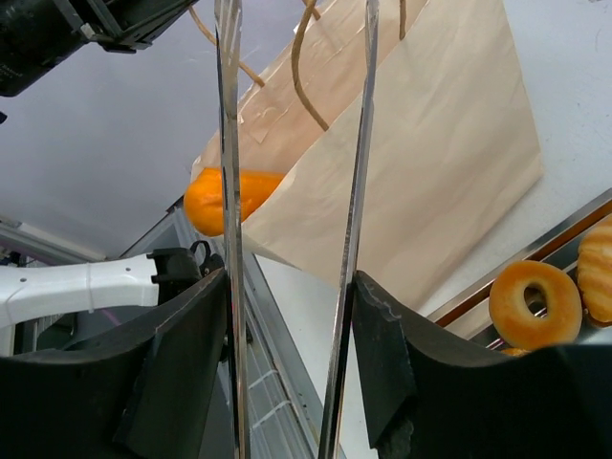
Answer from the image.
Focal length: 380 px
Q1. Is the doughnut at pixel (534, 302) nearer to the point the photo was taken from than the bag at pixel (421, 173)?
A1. No.

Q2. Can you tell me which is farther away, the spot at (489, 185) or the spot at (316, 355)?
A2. The spot at (316, 355).

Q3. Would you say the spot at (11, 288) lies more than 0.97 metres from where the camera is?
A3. No.

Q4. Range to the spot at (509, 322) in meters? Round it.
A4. ~0.38 metres.

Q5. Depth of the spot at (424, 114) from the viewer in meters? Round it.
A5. ~0.30 metres.

